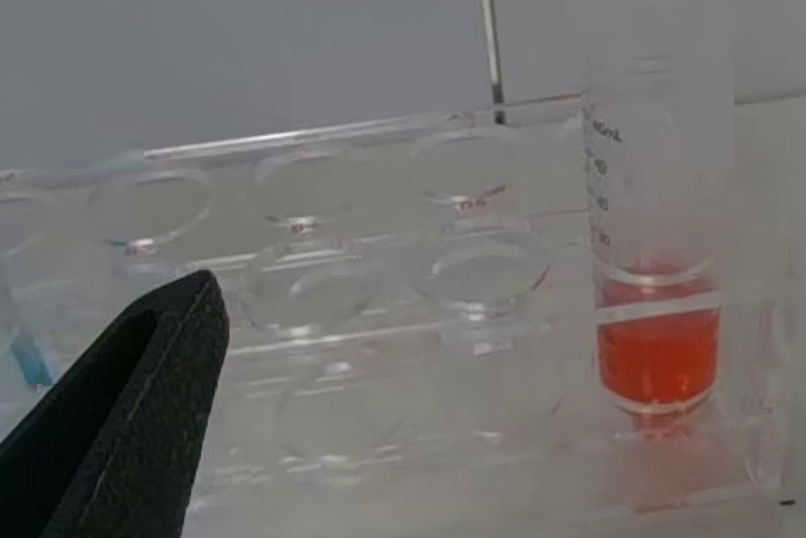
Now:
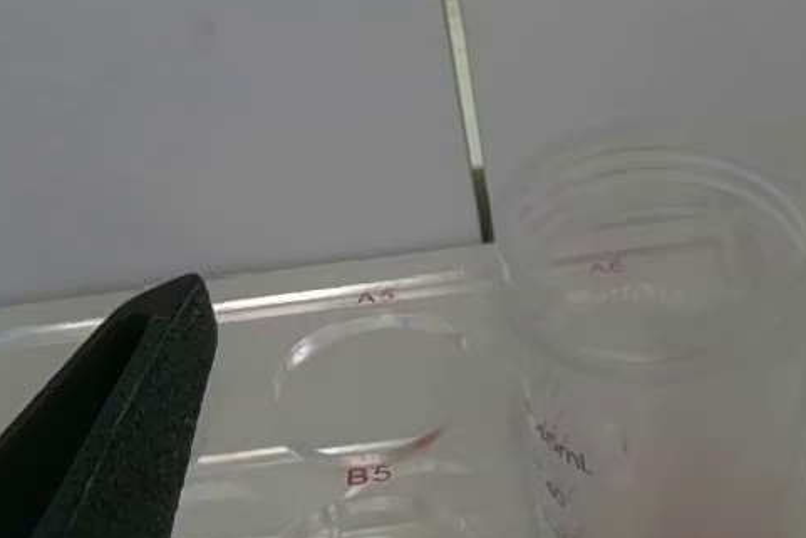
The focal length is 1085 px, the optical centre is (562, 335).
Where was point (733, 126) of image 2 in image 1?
[679, 46]
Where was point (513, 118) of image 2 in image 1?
[517, 39]
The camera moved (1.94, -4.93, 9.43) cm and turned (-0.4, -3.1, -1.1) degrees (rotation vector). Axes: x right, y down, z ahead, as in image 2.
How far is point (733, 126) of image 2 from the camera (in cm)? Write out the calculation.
In image 1: (679, 46)
Lens distortion: small
With the camera's turn undone = (679, 46) rotated by (0.4, 3.1, 1.1) degrees = (745, 39)
Disparity in y = 39 - 126 = -87 px
Pixels from centre = 39 - 335 = -296 px
Depth = (focal length * move down - pixels from centre * move ahead) / disparity = (1085 * (-4.93) - (-296) * 9.43) / (-87) = (-5349.05 - (-2791.28)) / (-87) = -2557.77 / (-87) = 29.4 cm
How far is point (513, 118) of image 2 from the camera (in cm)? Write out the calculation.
In image 1: (517, 39)
Lens distortion: small
With the camera's turn undone = (517, 39) rotated by (0.4, 3.1, 1.1) degrees = (581, 31)
Disparity in y = 31 - 118 = -87 px
Pixels from centre = 31 - 335 = -304 px
Depth = (focal length * move down - pixels from centre * move ahead) / disparity = (1085 * (-4.93) - (-304) * 9.43) / (-87) = (-5349.05 - (-2866.72)) / (-87) = -2482.33 / (-87) = 28.5 cm
